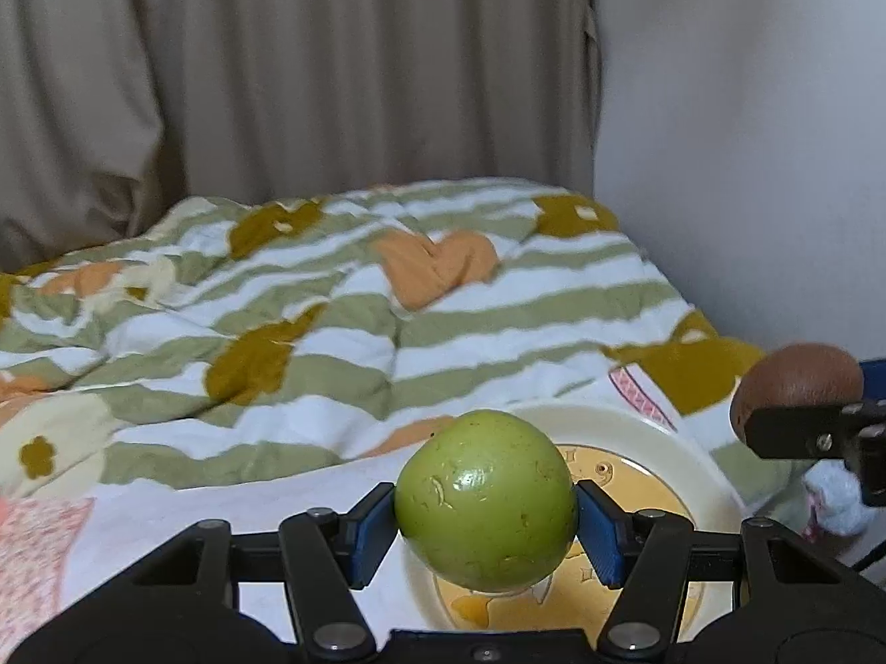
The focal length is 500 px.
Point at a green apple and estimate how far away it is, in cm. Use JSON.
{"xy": [486, 506], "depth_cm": 12.2}
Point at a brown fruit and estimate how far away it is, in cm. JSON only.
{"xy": [802, 373], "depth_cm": 15.9}
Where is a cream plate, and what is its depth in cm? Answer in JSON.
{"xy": [646, 467], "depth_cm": 31.8}
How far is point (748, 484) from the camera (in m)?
0.472
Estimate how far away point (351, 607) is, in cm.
7.0
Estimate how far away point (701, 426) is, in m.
0.497
